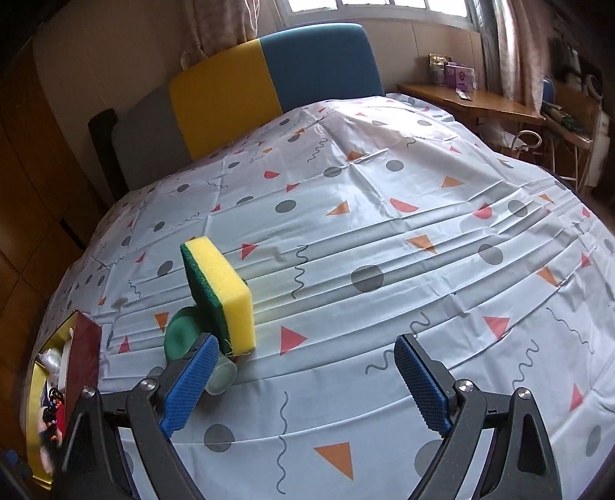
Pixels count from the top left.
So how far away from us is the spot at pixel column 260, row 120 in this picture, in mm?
683 mm
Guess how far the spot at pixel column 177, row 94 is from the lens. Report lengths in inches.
23.4 in
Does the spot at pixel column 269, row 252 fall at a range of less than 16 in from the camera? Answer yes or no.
yes
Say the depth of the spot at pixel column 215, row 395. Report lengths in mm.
173 mm
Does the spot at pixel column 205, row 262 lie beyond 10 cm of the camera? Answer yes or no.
yes
